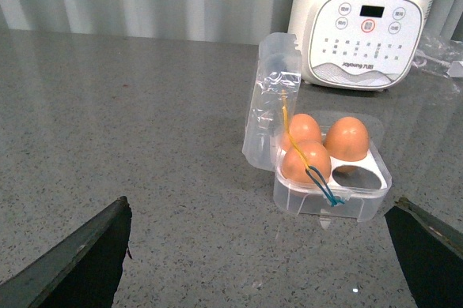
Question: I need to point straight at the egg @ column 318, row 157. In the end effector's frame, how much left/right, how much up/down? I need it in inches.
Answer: right: 2.6 inches, down: 3.0 inches

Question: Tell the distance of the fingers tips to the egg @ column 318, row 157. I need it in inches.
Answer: 7.2 inches

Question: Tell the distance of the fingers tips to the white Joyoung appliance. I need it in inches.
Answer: 17.5 inches

